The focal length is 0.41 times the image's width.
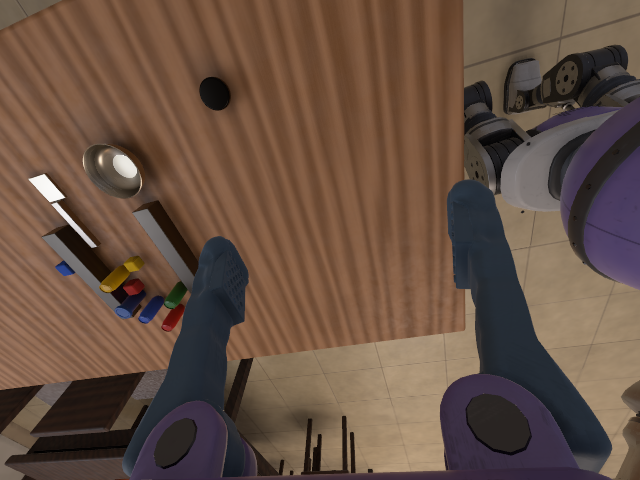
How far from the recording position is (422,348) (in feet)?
6.942

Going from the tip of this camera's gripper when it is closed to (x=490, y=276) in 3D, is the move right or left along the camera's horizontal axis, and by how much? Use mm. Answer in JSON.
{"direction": "right", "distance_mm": 40}

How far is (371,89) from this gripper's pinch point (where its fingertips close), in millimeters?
524

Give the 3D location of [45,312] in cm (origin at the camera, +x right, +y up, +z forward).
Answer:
(-100.0, -26.4, 100.3)

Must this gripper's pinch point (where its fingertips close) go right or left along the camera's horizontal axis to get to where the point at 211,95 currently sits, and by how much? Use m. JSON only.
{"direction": "left", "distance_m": 0.223}

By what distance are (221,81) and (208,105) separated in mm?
54

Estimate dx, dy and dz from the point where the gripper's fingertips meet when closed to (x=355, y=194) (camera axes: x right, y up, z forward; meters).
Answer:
(0.080, 0.110, 0.545)

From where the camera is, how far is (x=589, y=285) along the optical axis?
1692mm

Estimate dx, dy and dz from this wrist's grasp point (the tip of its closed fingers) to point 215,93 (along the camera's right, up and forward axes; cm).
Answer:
(-21.4, 28.6, 40.7)

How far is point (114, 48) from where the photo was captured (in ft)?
1.777

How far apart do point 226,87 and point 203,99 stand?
0.054m

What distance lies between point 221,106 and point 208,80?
0.048 meters

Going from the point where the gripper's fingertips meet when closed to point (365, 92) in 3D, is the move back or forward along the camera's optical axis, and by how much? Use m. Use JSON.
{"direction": "forward", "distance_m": 0.423}

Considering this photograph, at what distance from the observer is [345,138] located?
0.609 metres

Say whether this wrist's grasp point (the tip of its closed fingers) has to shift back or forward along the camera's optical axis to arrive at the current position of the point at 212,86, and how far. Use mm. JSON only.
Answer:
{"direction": "forward", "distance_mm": 400}

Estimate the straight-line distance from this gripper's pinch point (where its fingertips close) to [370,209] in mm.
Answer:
583

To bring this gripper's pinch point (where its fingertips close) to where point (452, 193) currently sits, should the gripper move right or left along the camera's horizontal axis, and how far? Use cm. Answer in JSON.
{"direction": "right", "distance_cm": 4.5}

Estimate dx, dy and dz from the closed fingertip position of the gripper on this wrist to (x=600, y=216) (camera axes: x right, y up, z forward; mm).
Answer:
(407, 32, 272)

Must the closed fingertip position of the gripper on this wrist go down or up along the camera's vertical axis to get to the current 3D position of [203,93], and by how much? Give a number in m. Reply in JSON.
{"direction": "up", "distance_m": 0.287}

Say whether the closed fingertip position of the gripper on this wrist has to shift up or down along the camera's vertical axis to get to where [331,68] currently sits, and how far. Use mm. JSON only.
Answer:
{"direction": "up", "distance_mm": 333}
